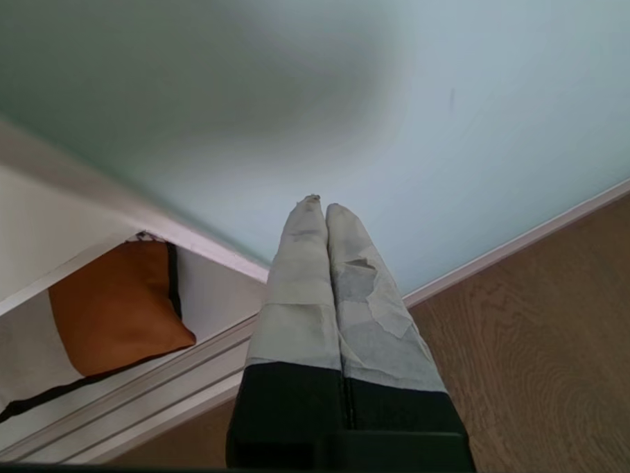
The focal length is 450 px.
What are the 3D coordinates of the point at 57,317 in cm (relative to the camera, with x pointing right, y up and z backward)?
(-42.0, -13.2, -69.8)

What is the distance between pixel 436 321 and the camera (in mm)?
792

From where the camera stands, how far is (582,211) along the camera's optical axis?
78.8cm

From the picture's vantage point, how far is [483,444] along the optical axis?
2.401 feet

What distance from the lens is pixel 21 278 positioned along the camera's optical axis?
0.343 m

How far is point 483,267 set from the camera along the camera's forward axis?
79.6 cm

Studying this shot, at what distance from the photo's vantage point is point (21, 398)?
0.710 m

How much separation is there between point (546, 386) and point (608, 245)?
25.8 cm

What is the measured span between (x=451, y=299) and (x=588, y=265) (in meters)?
0.228

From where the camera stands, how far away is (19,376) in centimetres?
70.4

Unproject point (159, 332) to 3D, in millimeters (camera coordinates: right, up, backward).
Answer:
(-241, -149, -676)

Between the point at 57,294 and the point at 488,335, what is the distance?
72.1cm

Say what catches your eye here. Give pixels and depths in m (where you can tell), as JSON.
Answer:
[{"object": "cushion", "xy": [114, 308], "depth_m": 0.685}, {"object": "sliding wardrobe door", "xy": [320, 92]}]

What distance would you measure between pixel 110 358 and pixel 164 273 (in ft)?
0.517

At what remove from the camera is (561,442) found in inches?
28.31

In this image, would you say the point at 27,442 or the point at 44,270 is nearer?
the point at 44,270

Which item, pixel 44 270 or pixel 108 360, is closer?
pixel 44 270
